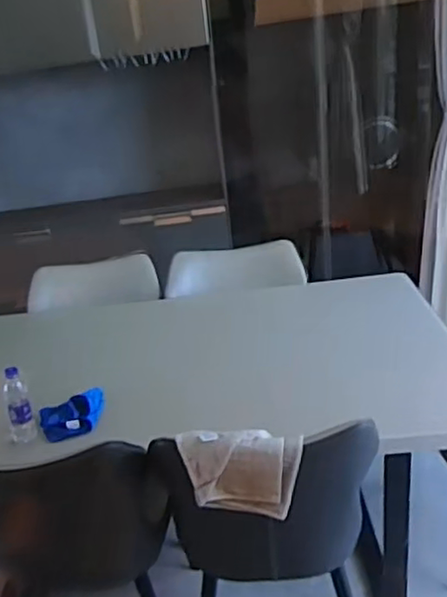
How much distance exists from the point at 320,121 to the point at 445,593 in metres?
1.657

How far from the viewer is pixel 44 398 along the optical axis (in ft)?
6.877

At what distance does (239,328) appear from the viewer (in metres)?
2.230

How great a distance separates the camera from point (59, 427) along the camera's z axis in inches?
57.03

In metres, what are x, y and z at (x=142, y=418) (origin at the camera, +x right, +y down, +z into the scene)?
(-0.279, 0.414, 2.191)

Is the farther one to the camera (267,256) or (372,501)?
(267,256)

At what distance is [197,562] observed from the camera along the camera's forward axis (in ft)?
5.043

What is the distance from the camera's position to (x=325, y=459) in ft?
4.340

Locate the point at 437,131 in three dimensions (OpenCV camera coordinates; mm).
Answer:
(803, -625, 2561)

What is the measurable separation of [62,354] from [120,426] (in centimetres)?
32.5

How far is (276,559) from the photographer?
138.3 cm

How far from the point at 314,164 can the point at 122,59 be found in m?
0.855

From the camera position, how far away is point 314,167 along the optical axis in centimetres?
268.3

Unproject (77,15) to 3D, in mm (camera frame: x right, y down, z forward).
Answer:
(-527, -1014, 2347)

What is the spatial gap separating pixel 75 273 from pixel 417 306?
1136 mm

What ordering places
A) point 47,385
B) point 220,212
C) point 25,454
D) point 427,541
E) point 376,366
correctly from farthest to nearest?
point 220,212, point 376,366, point 47,385, point 427,541, point 25,454

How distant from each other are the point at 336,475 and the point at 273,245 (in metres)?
1.005

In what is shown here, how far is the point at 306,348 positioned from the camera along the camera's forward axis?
2.263 meters

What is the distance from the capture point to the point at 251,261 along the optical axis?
2.198 m

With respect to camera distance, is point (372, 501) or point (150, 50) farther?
point (150, 50)

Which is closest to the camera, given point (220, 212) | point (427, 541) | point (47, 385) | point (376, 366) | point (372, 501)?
point (372, 501)

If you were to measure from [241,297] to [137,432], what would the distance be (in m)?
0.585

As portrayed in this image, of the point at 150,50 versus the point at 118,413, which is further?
the point at 150,50
